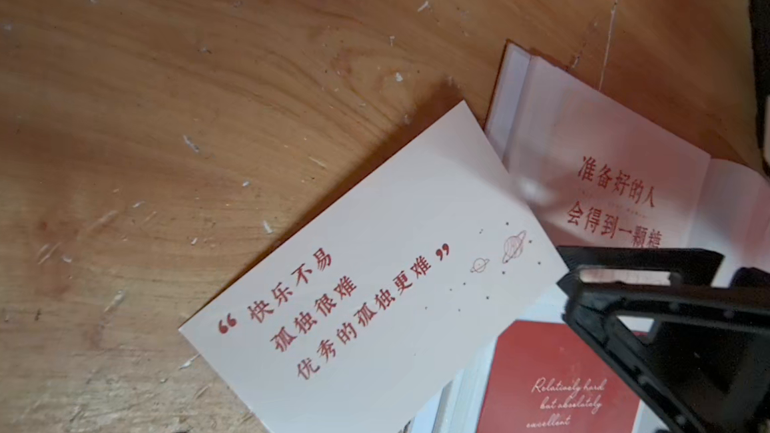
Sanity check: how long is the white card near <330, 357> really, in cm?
Somewhere around 15.3 cm.

